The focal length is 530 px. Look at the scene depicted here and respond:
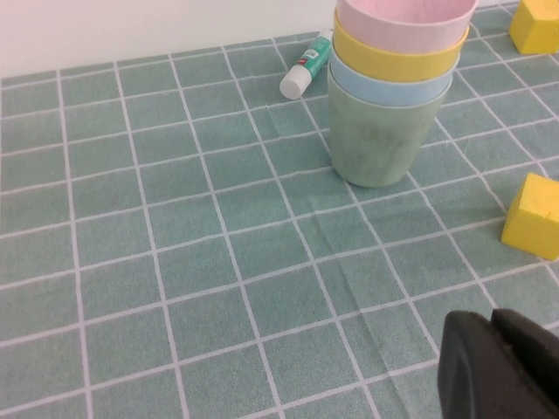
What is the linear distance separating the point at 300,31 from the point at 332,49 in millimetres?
214

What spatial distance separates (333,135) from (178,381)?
0.627 feet

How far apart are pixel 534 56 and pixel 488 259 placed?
260 millimetres

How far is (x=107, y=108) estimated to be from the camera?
0.445m

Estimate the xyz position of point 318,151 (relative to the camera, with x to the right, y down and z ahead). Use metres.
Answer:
(0.029, -0.051, 0.416)

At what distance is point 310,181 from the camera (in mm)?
395

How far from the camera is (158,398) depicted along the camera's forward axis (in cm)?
28.7

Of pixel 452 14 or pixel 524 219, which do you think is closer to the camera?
pixel 452 14

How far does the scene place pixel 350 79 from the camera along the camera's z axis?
31.7cm

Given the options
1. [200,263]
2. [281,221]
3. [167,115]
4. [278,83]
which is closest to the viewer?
[200,263]

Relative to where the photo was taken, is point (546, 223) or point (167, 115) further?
point (167, 115)

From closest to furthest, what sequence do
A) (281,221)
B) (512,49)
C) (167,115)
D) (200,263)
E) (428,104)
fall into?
(428,104) → (200,263) → (281,221) → (167,115) → (512,49)

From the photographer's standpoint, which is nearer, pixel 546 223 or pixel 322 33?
pixel 546 223

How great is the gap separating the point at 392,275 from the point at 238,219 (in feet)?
0.364

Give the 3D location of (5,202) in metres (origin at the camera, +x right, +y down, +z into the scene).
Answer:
(-0.194, -0.010, 0.376)

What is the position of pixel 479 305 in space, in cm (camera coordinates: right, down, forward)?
(12.1, 5.5, 32.9)

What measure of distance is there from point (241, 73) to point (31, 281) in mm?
254

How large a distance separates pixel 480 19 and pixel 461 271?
32.3 centimetres

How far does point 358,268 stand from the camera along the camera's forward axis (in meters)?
0.344

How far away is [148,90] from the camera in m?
0.462

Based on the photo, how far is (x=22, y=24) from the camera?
0.438 metres

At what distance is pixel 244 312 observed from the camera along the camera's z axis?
1.056 ft

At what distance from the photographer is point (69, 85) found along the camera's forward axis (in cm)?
46.3
